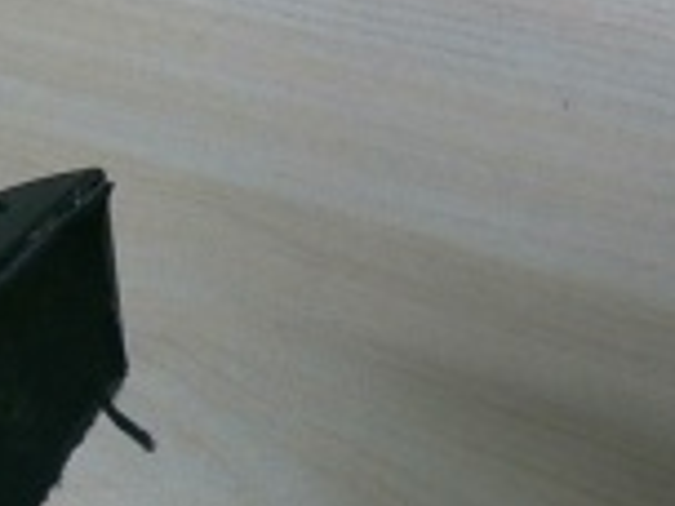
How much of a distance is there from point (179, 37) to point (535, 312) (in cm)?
7.8

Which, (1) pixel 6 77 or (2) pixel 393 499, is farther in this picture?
(1) pixel 6 77

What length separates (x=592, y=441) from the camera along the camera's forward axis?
14.1cm

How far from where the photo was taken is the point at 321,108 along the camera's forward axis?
0.162m

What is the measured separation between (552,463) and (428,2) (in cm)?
7.8

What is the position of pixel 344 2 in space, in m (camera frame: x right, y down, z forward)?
(0.001, -0.043, 0.165)

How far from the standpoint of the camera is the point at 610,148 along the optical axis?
14.9 cm

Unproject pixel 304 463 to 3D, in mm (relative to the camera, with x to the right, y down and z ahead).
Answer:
(-4, 31, 151)

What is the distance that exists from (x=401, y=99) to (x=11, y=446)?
0.096 meters

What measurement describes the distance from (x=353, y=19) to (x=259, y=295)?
4.9cm

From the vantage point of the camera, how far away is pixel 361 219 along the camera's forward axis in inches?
6.16

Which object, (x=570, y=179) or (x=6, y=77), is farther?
(x=6, y=77)

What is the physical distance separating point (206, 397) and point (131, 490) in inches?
0.69

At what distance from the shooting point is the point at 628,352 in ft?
0.468

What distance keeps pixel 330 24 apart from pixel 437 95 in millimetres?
23

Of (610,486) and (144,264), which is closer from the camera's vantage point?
(610,486)

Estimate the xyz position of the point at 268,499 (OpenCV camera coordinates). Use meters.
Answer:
(-0.010, 0.036, 0.151)

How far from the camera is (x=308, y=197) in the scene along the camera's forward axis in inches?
6.26

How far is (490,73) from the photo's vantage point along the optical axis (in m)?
0.156

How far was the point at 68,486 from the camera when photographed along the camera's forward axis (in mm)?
158

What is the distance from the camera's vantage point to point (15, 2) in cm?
18.0
